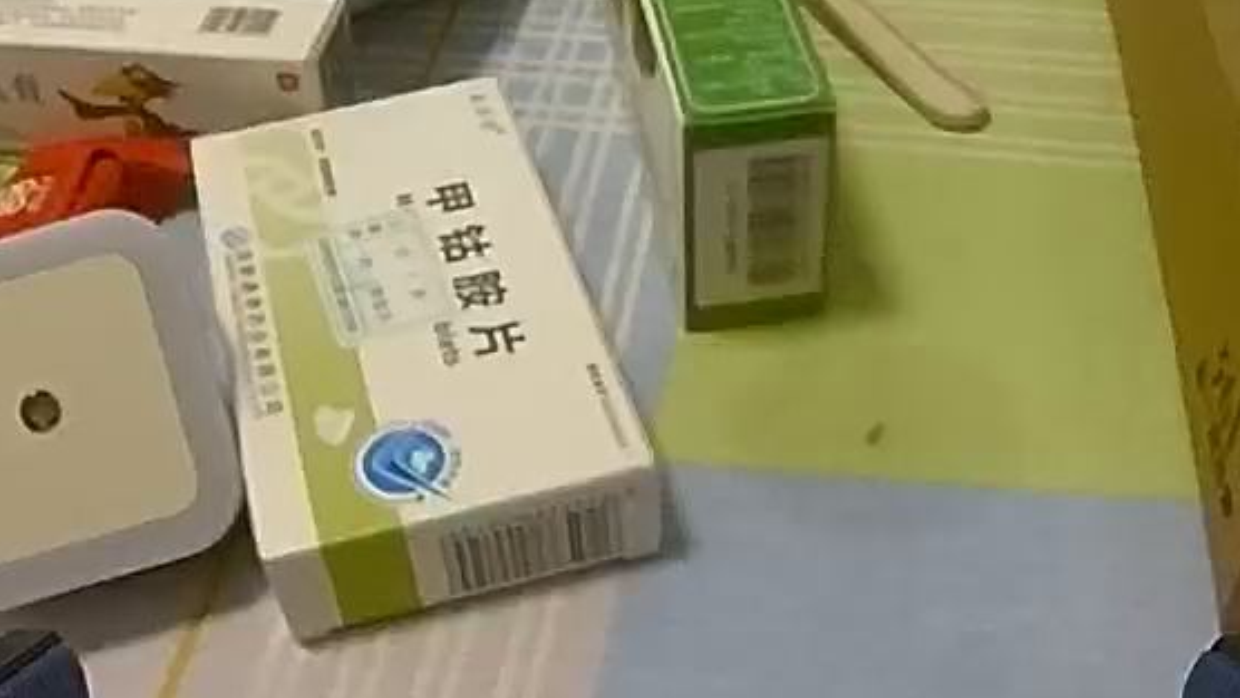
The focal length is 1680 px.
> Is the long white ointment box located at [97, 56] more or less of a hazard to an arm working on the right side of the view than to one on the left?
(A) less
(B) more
A
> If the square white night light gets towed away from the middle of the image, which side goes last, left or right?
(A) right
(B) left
A
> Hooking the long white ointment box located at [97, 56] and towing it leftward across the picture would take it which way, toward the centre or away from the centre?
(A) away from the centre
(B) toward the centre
A
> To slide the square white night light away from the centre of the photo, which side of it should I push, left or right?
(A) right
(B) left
A
